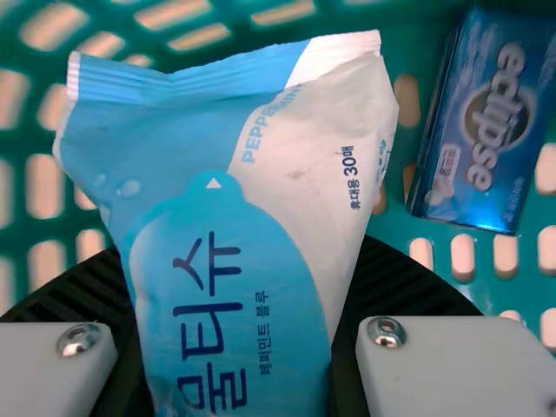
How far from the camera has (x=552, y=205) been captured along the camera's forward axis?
0.481 ft

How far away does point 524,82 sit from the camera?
12.5 centimetres

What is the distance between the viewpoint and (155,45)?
0.128 meters

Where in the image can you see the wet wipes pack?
(227, 261)

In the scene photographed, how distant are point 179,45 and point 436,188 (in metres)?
0.116

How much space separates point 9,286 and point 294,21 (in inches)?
5.24

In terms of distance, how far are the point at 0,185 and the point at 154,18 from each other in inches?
2.86

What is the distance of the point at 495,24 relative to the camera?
123 millimetres

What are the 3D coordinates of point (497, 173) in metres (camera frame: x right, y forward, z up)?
(0.085, 0.130, 0.012)

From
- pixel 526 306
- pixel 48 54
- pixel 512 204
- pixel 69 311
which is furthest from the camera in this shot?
pixel 526 306

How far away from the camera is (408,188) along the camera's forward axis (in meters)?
0.152

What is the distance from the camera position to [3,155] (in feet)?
0.346

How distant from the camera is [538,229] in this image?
0.149 m

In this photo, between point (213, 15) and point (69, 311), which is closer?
point (69, 311)

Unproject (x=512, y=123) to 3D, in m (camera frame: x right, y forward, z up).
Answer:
(0.089, 0.127, 0.030)

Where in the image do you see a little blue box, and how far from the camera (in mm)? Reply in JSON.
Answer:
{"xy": [491, 130], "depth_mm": 128}

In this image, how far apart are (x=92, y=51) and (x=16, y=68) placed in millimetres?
24

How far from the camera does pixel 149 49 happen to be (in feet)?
0.423

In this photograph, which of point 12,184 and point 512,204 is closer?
point 12,184
